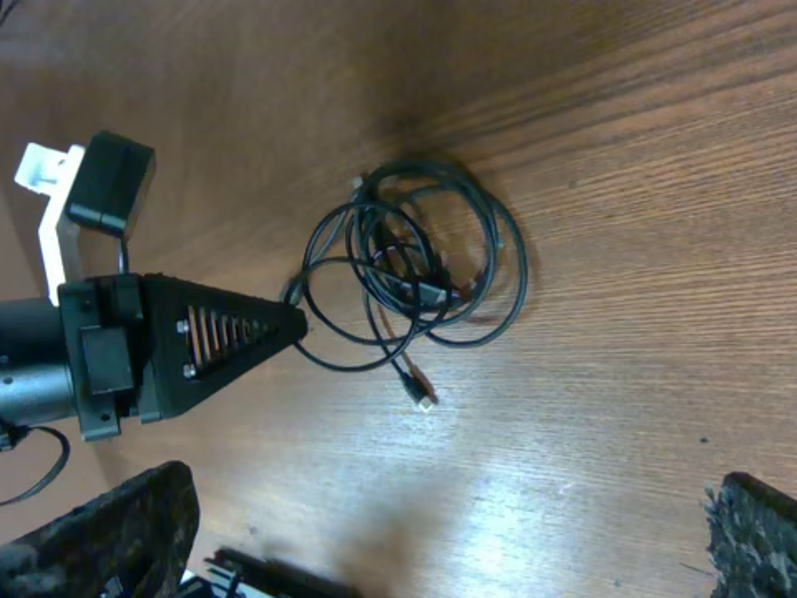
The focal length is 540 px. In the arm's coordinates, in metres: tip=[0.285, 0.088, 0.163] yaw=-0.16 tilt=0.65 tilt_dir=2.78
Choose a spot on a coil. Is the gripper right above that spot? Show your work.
Coil: at (415, 273)
Going straight down, the gripper lands at: (706, 283)
Error right in the image: about -0.158 m
Error up in the image: about -0.020 m
Image right, in the arm's axes = (cos(yaw), sin(yaw)) = (cos(-0.16), sin(-0.16)) = (0.987, -0.159)
Image up, in the arm's axes = (-sin(yaw), cos(yaw)) = (0.159, 0.987)
Move = error right * image right + error up * image up = -0.158 * (0.987, -0.159) + (-0.020) * (0.159, 0.987) = (-0.159, 0.005) m
Target = tip + move = (0.285, 0.088) + (-0.159, 0.005) = (0.126, 0.093) m
Length of the move = sqrt((-0.159)^2 + 0.005^2) = 0.159 m
Lined up (within 0.02 m)? 0.159 >= 0.02, so no
